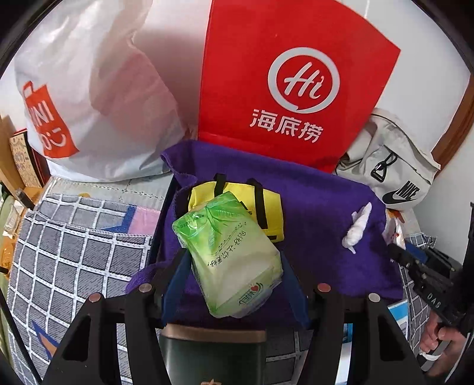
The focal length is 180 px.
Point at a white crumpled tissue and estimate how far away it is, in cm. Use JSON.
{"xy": [357, 229], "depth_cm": 20.9}
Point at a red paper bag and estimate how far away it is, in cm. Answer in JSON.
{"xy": [284, 79], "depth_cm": 15.7}
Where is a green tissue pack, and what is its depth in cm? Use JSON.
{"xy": [231, 255], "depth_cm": 10.6}
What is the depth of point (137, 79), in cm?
12.6
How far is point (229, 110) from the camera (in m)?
0.198
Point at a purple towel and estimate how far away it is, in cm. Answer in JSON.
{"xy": [320, 213], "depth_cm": 25.1}
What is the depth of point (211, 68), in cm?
15.4
